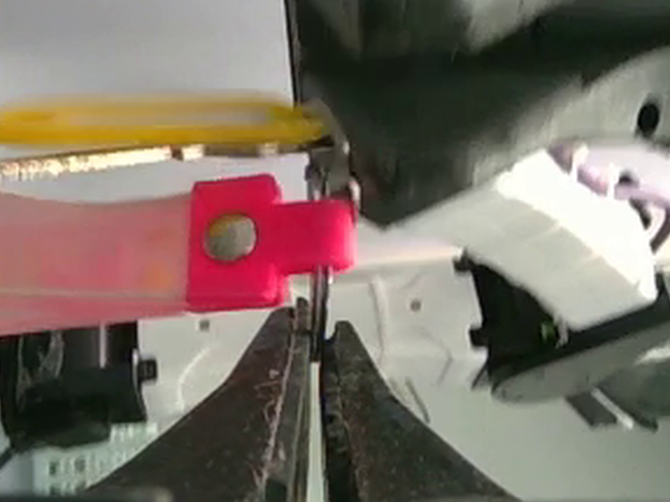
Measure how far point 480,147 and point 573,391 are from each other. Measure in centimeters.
43.9 centimeters

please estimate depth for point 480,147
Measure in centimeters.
12.4 centimeters

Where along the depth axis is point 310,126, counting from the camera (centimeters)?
14.5 centimeters

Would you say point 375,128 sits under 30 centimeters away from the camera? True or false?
true

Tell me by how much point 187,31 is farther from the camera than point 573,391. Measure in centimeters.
15.8 centimeters

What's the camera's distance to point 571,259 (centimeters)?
43.8 centimeters

